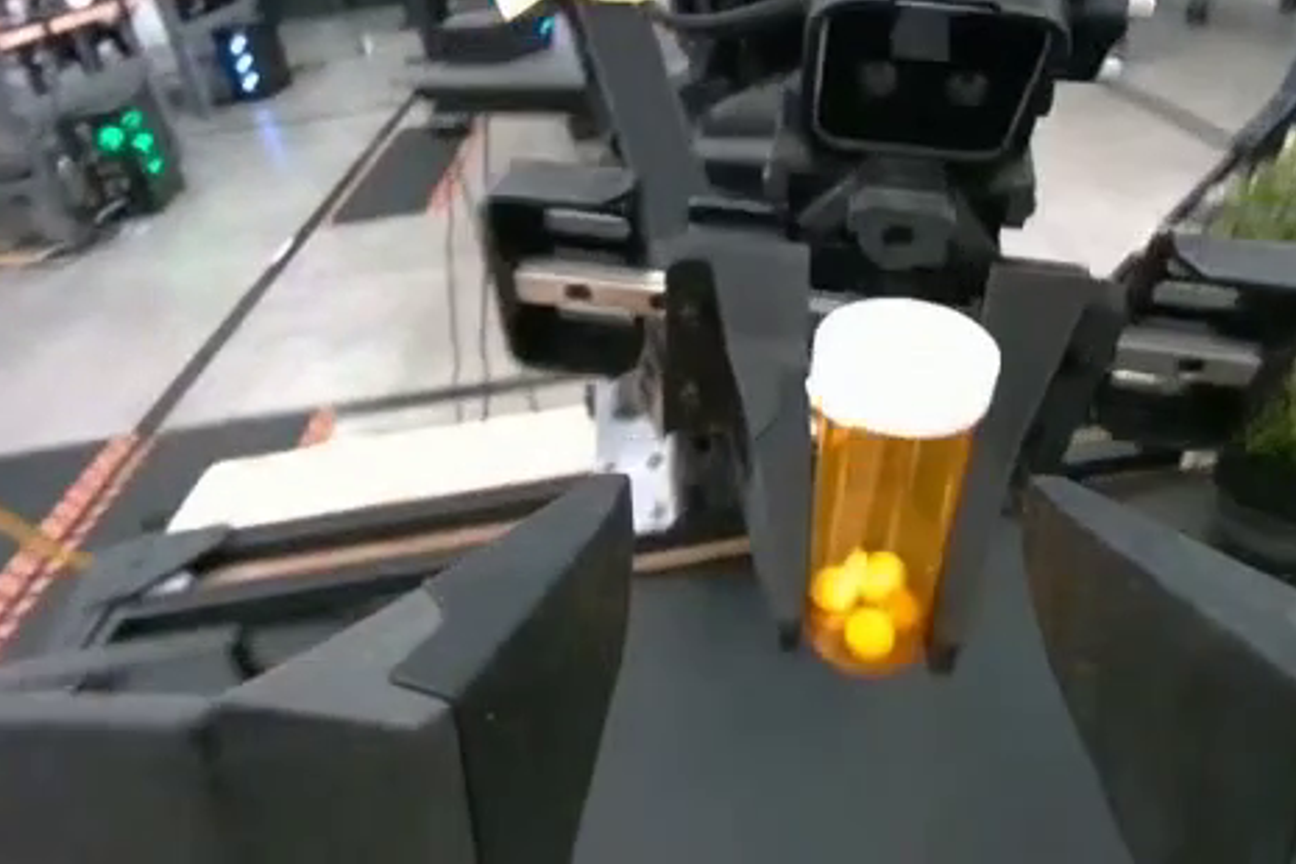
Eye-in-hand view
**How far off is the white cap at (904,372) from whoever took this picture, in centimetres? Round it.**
About 12 centimetres.

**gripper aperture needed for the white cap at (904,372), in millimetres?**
That'd be about 26 millimetres.

